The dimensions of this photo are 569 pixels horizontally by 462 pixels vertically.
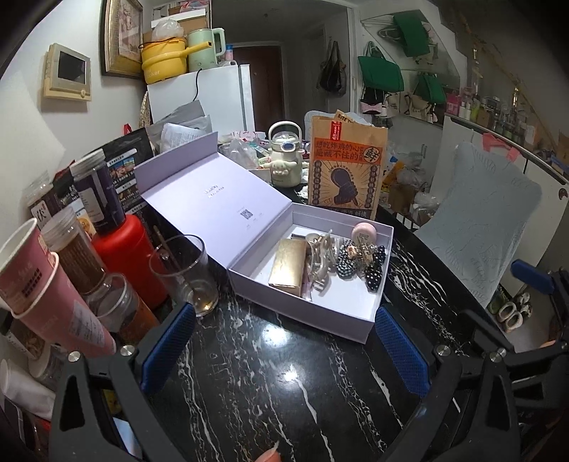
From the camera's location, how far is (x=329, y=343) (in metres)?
0.28

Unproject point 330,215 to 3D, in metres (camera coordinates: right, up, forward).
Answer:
(0.096, 0.052, 0.442)

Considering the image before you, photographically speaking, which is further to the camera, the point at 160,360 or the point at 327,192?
the point at 327,192

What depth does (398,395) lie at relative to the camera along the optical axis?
20.2 cm

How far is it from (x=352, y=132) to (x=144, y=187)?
0.40m

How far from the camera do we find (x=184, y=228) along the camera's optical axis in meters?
0.33

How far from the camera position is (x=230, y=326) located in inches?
12.12

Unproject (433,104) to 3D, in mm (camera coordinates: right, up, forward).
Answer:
(1733, 1571, 1705)

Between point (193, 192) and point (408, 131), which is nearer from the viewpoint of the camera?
point (193, 192)

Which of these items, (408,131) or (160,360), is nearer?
(160,360)

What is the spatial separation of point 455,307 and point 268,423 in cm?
35.6

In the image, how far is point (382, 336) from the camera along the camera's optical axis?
9.8 centimetres

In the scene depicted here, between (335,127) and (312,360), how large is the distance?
0.39 meters

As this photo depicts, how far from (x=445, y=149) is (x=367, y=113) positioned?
2.597 feet

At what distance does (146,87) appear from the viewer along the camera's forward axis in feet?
2.80

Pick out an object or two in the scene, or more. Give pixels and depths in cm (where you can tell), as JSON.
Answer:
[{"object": "red bottle", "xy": [124, 256], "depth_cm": 25.2}, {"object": "lilac box", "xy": [369, 321], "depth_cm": 23.9}, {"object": "brown paper bag", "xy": [346, 164], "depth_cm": 40.0}, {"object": "gold case", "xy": [288, 267], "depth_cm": 31.6}, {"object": "round pink compact", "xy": [363, 232], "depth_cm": 39.8}, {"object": "glass", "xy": [185, 273]}]

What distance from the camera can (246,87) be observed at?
2.868ft

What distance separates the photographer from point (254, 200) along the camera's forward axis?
0.42 m
